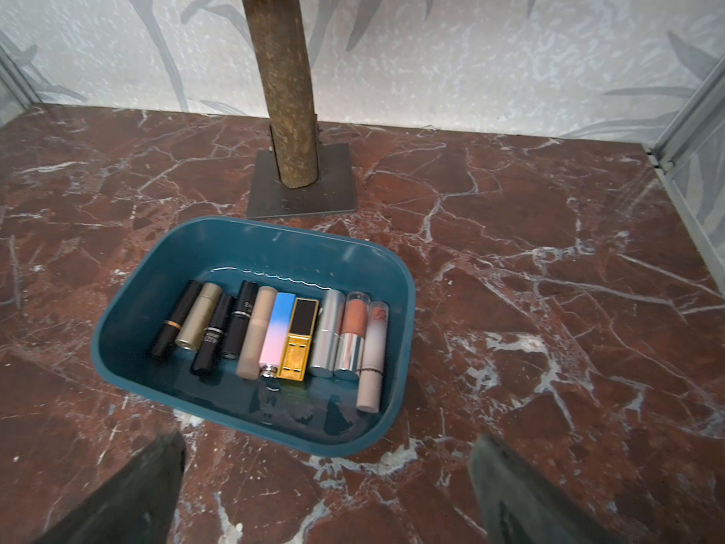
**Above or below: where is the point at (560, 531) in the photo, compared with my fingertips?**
below

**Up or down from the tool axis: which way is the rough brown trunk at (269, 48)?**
up

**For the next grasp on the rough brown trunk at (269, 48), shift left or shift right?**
left

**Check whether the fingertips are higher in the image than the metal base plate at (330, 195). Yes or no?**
no

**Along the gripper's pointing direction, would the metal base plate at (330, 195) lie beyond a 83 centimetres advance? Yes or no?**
no

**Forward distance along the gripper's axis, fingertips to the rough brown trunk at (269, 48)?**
29.1 centimetres

